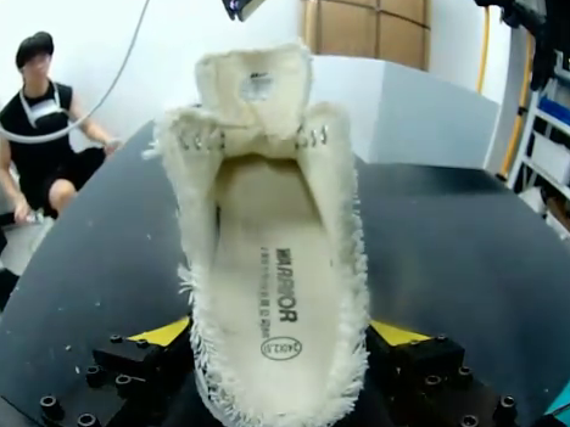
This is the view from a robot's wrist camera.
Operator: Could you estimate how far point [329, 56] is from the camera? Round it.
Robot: approximately 38 centimeters
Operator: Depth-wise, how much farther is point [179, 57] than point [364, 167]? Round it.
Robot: approximately 85 centimeters
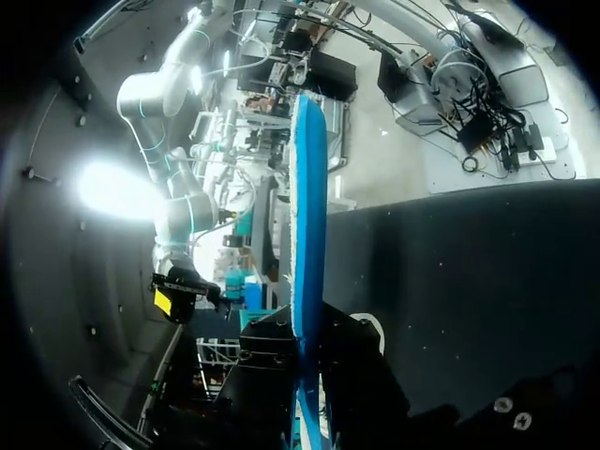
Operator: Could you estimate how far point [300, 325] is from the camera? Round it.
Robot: approximately 8 centimeters
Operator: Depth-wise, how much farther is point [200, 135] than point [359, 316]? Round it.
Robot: approximately 134 centimeters
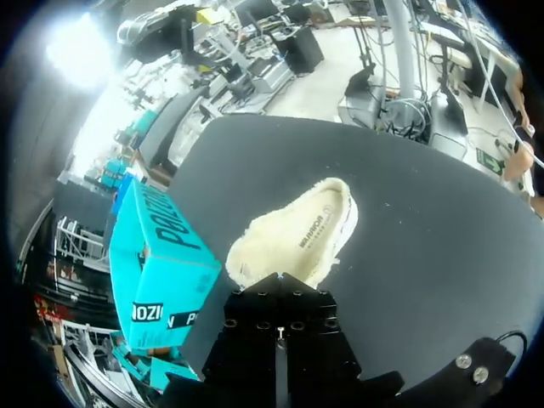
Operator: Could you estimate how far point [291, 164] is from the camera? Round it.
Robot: approximately 33 centimeters
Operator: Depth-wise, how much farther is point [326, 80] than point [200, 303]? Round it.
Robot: approximately 116 centimeters
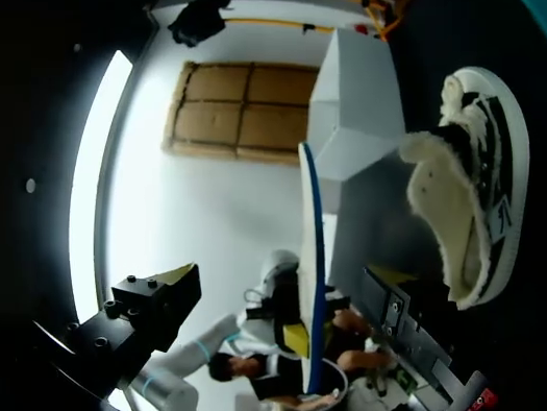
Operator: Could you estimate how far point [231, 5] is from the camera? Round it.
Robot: approximately 140 centimeters
